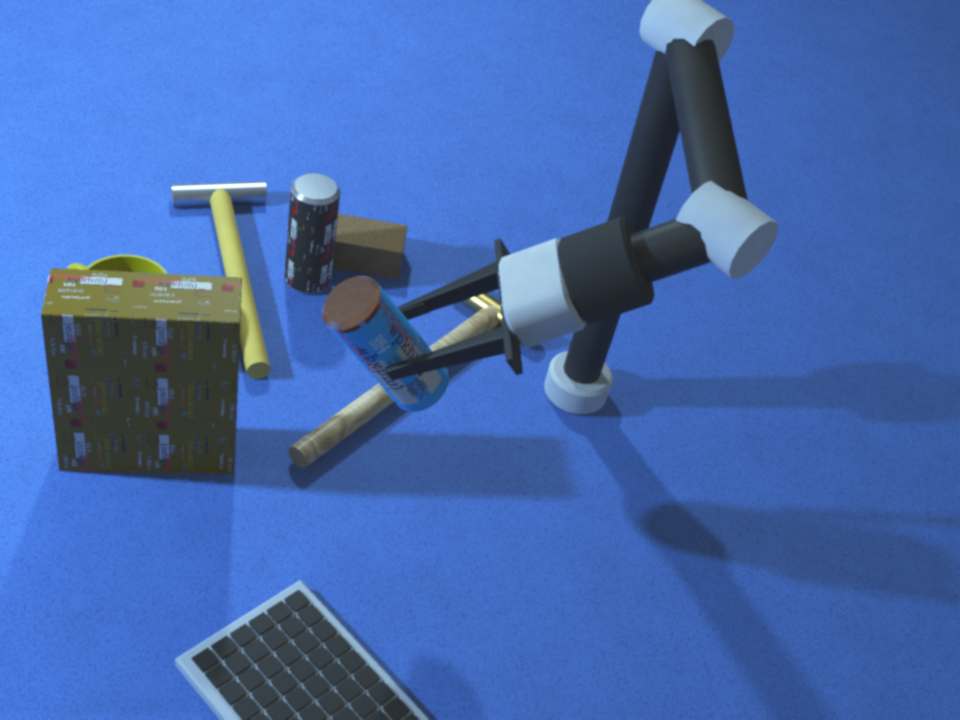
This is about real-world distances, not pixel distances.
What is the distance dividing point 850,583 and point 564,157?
0.717 metres

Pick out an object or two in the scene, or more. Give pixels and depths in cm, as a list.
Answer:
- can (382,340): 96.1 cm
- hammer (233,254): 134.0 cm

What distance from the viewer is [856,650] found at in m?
1.127

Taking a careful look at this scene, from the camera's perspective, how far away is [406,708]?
987 mm

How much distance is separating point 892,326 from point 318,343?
28.18 inches

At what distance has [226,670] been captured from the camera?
98.5 cm

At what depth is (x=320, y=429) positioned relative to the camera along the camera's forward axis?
3.863 ft

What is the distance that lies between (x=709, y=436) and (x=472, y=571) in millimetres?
333

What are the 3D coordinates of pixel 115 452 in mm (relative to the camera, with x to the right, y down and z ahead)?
(-339, 86, 1110)

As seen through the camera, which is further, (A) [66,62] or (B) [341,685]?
(A) [66,62]

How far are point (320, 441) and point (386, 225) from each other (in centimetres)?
33.3

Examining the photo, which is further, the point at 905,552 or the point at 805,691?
the point at 905,552

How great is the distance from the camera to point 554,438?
1.257m

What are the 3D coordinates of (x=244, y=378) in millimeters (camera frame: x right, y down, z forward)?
(-245, 19, 1243)

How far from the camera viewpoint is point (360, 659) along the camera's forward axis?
3.322 ft

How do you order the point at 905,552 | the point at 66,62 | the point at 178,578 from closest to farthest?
the point at 178,578 → the point at 905,552 → the point at 66,62

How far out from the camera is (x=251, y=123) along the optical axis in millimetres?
1568

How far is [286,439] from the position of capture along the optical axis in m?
1.194
